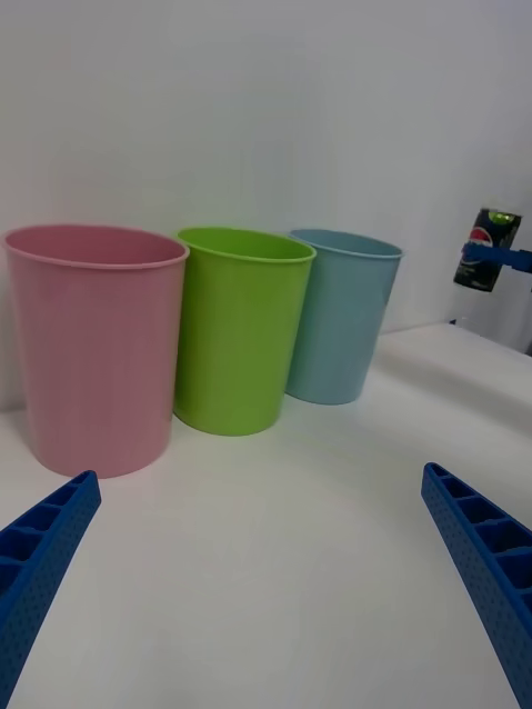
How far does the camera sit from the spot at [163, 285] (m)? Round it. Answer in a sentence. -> From the viewpoint of this photo, the spot at [163, 285] is 0.39 metres away.
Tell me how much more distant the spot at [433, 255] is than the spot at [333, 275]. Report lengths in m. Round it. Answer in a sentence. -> Along the viewing axis, the spot at [433, 255] lies beyond the spot at [333, 275] by 0.39 metres.
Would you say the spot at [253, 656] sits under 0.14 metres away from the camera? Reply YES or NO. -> NO.
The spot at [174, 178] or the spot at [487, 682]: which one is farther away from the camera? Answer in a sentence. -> Of the spot at [174, 178] and the spot at [487, 682], the one farther from the camera is the spot at [174, 178].
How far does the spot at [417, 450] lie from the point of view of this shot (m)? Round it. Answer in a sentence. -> By my estimate, the spot at [417, 450] is 0.55 metres from the camera.
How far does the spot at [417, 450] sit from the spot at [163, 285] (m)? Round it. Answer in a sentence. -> Going straight from the spot at [163, 285] to the spot at [417, 450] covers 0.37 metres.
